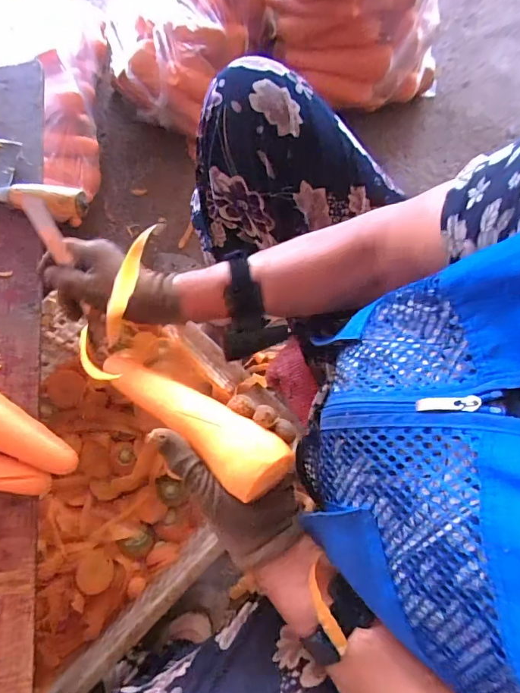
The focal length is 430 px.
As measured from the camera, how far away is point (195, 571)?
0.47 meters

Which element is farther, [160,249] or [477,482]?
[160,249]

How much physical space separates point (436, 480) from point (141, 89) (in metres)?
0.84

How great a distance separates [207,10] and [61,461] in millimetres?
812

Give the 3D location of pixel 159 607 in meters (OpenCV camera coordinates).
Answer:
(-0.111, 0.277, 0.451)

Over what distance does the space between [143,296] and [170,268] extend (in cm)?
40.1

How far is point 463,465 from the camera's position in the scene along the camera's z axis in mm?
261

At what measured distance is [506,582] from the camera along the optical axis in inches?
8.91

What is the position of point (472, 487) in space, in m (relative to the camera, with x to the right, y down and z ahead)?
(0.114, 0.077, 0.251)

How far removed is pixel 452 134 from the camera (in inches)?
37.23

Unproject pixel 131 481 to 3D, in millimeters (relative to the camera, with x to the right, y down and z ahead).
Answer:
(-191, 193, 602)

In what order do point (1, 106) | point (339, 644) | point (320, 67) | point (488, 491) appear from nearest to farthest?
point (488, 491)
point (339, 644)
point (1, 106)
point (320, 67)

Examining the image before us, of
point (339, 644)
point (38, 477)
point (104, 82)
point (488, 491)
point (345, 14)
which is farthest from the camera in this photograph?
point (104, 82)

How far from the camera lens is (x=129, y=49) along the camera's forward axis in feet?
2.48

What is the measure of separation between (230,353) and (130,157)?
641mm

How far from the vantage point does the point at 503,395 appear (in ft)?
0.87

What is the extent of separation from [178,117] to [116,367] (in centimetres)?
61.8

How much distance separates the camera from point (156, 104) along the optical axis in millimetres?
792

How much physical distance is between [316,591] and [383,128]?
2.904 ft

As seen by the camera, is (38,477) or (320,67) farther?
(320,67)

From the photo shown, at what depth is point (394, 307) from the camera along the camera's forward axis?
339 millimetres

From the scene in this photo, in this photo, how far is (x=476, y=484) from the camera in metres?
0.25

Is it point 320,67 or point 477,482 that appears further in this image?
point 320,67
